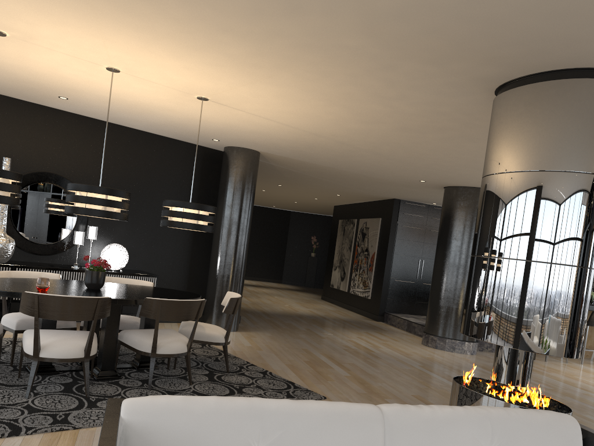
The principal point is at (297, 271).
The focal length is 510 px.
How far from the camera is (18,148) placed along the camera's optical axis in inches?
247

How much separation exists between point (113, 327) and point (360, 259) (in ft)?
28.3

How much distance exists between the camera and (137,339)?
446 centimetres

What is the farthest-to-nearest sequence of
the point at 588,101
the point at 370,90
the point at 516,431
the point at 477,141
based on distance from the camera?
the point at 477,141
the point at 370,90
the point at 588,101
the point at 516,431

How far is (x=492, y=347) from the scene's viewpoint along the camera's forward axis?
29.6 ft

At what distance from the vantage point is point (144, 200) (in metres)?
7.34

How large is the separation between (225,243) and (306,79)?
12.4ft

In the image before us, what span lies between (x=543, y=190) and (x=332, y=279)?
1089 cm

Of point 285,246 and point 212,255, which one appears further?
point 285,246

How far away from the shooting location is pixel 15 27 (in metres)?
3.82

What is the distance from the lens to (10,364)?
180 inches

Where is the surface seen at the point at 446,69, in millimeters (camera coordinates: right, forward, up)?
(1046, 3572, 1409)

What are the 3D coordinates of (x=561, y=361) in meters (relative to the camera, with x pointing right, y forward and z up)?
(4.67, 9.02, -1.57)

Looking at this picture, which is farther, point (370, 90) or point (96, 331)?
point (96, 331)

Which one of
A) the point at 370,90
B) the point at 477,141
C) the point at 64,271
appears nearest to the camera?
the point at 370,90

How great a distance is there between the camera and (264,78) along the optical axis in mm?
4256

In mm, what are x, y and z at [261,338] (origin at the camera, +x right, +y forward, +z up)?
(-523, 7514, -970)

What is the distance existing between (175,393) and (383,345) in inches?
180

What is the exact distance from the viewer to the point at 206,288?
8.14 m

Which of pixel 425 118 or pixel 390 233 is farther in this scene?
pixel 390 233

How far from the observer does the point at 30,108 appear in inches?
249

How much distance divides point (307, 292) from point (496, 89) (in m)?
12.9

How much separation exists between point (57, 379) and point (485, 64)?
4082 millimetres
